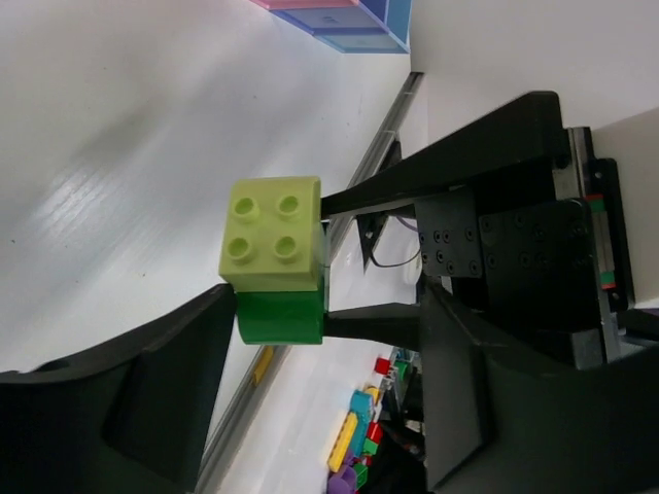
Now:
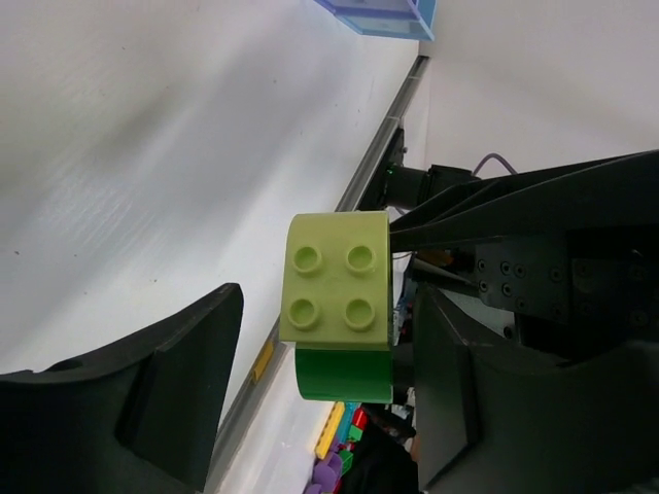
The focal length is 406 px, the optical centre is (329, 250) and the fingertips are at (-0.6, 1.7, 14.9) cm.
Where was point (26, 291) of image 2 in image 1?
[21, 279]
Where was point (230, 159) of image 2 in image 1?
[213, 166]
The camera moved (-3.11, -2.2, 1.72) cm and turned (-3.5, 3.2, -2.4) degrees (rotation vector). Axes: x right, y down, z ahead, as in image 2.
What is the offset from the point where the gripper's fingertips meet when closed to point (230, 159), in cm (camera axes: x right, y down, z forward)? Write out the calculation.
In image 1: (213, 166)
Lens distortion: small
Corrected for the turn = (213, 166) rotated by (3.5, -3.2, 2.4) degrees = (190, 133)
Disparity in x = 190 - 230 = -40 px
Pixels from centre = 190 - 329 = -139 px
Depth = (focal length × move right - pixels from centre × move ahead) / disparity = (406 × (-3.11) - (-139) × 1.72) / (-40) = (-1262.66 - (-239.08)) / (-40) = -1023.58 / (-40) = 25.6 cm
Right of the camera = (x - centre x) × depth / focal length = (230 - 329) × 25.6 / 406 = -6.2 cm
Down from the camera = (y - centre y) × depth / focal length = (159 - 250) × 25.6 / 406 = -5.7 cm
Offset = (right, down, depth) - fingertips = (-6.2, -5.7, 25.6) - (-0.6, 1.7, 14.9) = (-5.6, -7.4, 10.7) cm
Between the fingers? no
